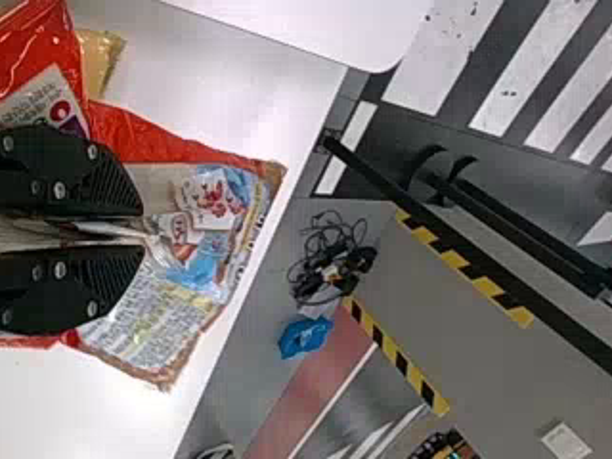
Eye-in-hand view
(1) If I'm looking through this camera, how far away is point x=574, y=203?
Solution: Approx. 4.27m.
(2) Looking at this photo, is point x=456, y=268 farther from the camera than point x=597, y=58? True or false?
Solution: False.
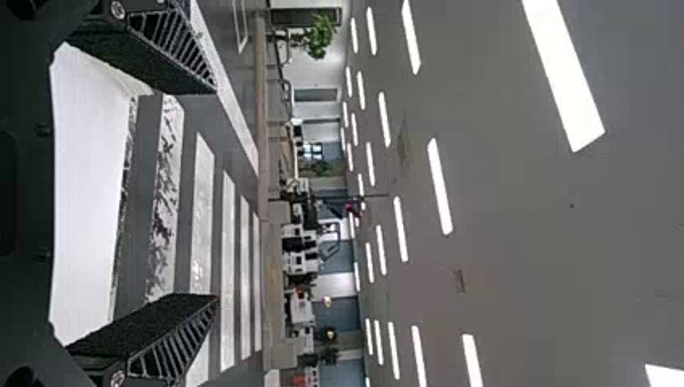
(3) If I'm looking through this camera, how far away is point x=75, y=133?
Solution: Approx. 0.51m.
(4) Looking at this photo, is point x=550, y=62 farther from the camera than point x=315, y=104? True or false?
Solution: False.
